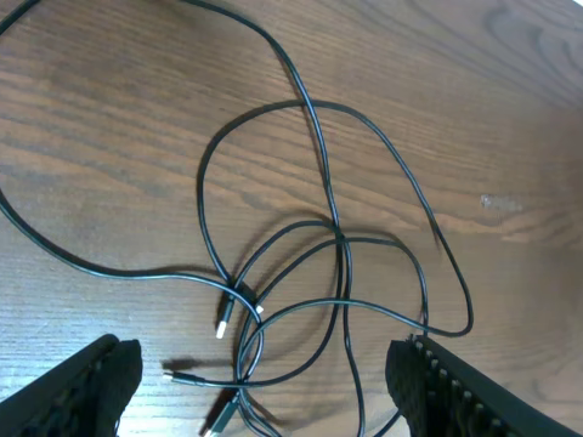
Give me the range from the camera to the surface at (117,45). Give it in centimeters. Roughly 27.9 centimeters.
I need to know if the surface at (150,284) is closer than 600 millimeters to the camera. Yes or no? yes
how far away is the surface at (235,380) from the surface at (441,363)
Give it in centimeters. 28.1 centimeters or so.
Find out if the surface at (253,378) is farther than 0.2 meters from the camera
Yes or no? yes
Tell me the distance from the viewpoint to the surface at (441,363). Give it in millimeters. 79 millimeters or so.
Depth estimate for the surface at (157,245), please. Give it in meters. It's 0.295 meters away.
